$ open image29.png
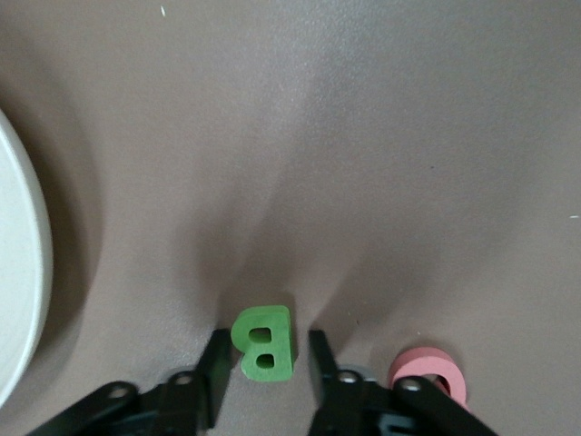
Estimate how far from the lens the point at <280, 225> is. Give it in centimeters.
14.8 cm
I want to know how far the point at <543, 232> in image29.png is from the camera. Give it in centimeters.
14.4 cm
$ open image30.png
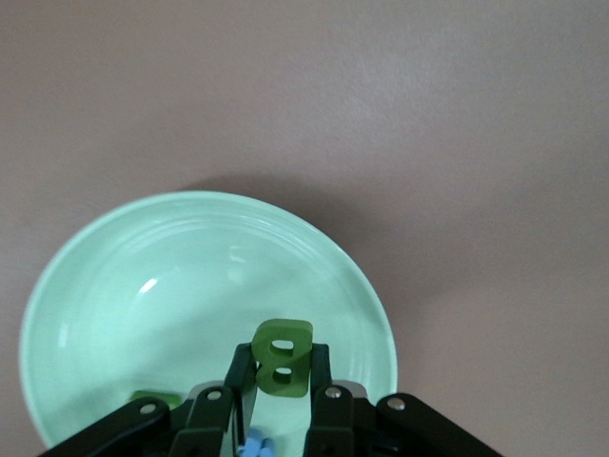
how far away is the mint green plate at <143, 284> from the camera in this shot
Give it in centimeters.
20.6 cm
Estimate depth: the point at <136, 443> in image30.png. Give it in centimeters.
9.9 cm
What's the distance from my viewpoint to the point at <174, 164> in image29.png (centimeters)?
14.7 cm
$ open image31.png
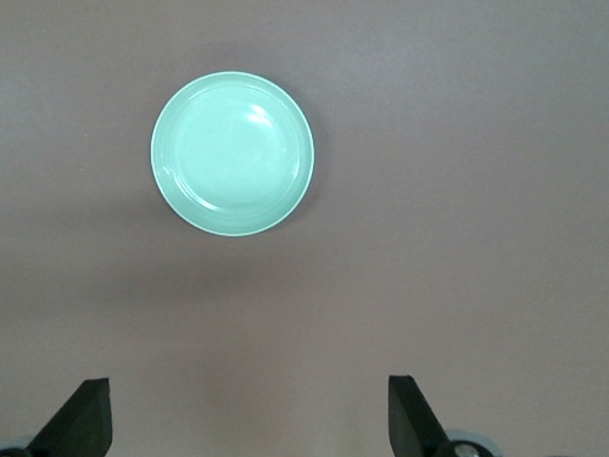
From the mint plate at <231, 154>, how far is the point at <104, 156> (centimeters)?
16.5 cm
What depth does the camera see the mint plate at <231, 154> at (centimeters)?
58.4 cm
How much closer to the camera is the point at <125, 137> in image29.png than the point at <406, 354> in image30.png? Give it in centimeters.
7.0 cm
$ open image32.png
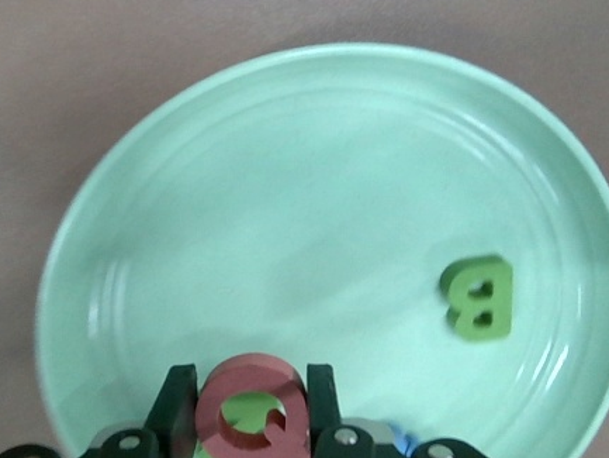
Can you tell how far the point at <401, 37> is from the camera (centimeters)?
17.8 cm
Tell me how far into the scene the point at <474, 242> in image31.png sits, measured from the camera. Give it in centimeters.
61.7 cm
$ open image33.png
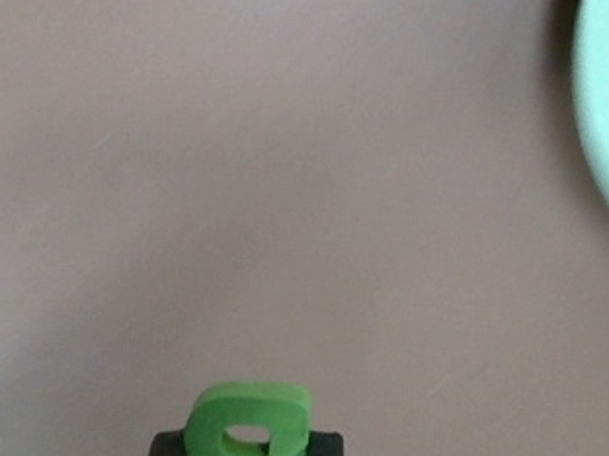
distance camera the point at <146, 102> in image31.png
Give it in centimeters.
57.2 cm
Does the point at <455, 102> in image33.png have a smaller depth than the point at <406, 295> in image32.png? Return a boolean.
False
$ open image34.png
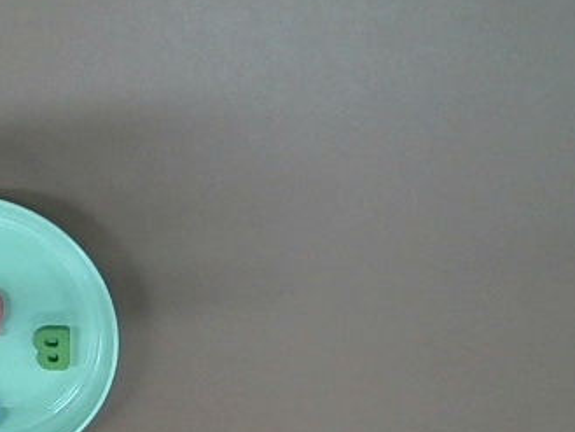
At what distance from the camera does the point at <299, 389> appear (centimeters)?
49.8 cm
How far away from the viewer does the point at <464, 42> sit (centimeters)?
47.2 cm
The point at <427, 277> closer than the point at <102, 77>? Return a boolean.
False
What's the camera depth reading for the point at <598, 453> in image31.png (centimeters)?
69.0 cm
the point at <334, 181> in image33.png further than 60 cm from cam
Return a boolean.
False
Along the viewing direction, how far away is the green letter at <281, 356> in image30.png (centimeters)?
14.7 cm
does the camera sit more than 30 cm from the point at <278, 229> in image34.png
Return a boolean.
True
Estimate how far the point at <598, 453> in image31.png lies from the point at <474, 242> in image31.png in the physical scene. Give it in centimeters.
36.5 cm
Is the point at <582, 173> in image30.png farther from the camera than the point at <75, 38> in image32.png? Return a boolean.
True
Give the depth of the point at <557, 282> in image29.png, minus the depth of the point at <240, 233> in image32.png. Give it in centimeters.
-4.1 cm
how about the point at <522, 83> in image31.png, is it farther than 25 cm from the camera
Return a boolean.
True
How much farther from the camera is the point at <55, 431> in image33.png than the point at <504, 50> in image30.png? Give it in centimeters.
13.6 cm
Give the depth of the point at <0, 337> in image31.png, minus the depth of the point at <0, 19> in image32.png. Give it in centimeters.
47.8 cm
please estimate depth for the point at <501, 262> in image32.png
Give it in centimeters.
19.5 cm
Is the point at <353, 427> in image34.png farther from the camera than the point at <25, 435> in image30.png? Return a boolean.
True
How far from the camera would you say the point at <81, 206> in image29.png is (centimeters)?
15.1 cm
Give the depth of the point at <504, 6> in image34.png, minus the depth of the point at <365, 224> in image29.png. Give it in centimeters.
32.5 cm
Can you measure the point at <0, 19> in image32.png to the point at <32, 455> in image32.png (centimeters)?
13.0 cm
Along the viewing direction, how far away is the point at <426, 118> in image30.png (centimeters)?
19.2 cm
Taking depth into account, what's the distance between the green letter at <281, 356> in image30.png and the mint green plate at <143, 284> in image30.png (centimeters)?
10.2 cm
